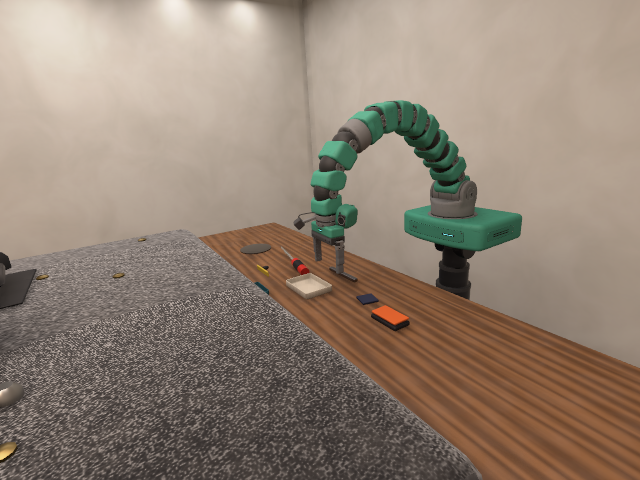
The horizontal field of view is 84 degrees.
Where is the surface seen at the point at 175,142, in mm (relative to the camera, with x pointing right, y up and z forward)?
(-1173, 792, 2867)

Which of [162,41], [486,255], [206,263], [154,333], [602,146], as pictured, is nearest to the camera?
[154,333]

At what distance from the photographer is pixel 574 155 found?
5.394 feet

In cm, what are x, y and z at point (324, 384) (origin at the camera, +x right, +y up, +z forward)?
(0.6, -20.4, 49.9)

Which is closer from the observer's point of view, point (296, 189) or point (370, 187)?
point (370, 187)

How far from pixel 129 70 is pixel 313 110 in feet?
5.104

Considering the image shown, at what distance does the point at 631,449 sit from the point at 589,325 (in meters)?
1.476

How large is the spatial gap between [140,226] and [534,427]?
9.633 ft

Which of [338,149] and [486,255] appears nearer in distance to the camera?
[338,149]

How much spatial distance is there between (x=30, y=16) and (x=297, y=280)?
258.3 cm

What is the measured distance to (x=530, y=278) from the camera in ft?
6.365

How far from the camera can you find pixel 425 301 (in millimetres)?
1033

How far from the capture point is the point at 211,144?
9.914 feet

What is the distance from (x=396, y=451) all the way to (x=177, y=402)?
0.295 m

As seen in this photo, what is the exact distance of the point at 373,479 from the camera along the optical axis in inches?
14.14

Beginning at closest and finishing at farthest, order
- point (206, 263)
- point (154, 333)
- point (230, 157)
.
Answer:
point (154, 333), point (206, 263), point (230, 157)

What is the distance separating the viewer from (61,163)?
2499 millimetres

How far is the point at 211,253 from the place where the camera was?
111.5cm

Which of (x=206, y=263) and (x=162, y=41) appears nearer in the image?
(x=206, y=263)

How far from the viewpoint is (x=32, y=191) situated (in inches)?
96.30

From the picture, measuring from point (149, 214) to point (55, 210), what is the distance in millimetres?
614

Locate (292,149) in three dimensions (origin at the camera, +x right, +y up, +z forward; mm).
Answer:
(-268, 882, 3441)

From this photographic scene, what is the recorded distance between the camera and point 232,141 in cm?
311.2
